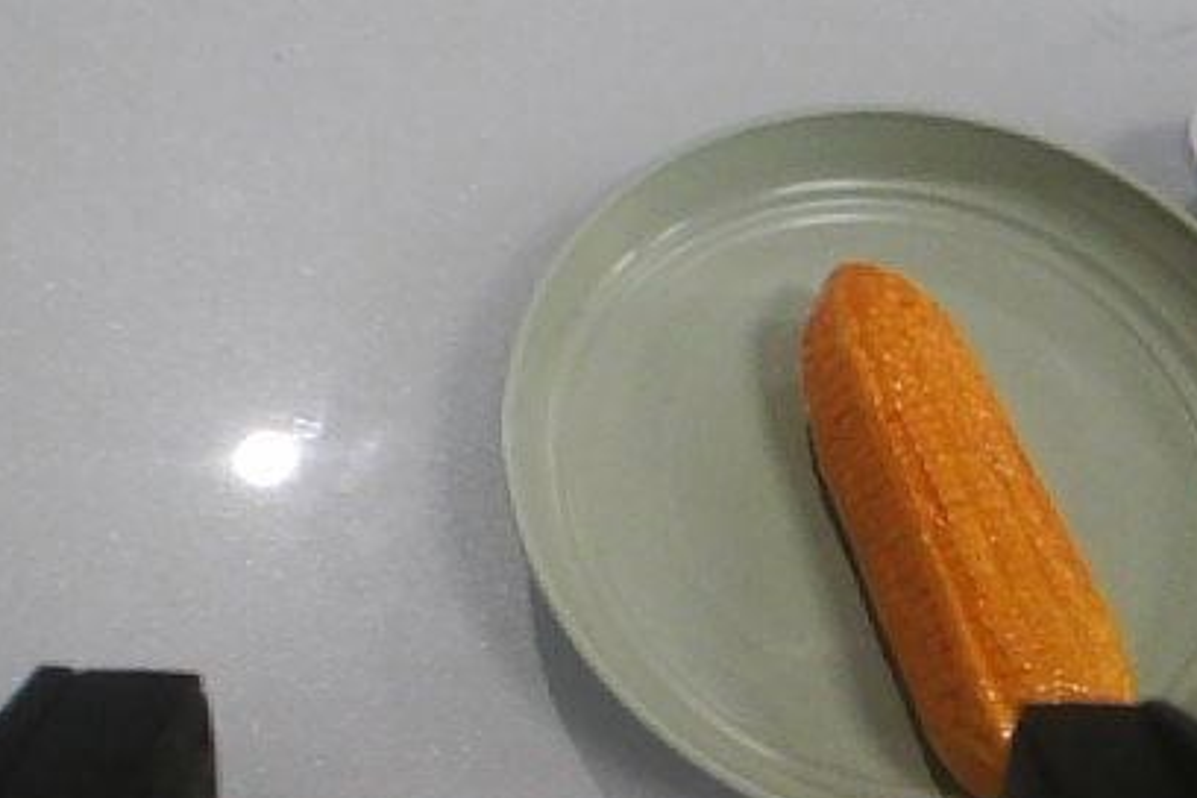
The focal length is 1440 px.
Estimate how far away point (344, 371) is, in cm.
36.4
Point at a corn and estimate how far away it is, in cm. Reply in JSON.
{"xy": [957, 517], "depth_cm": 30.6}
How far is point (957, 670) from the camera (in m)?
0.30
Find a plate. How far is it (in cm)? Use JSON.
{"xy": [655, 444], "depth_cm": 34.9}
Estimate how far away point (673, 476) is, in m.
0.35
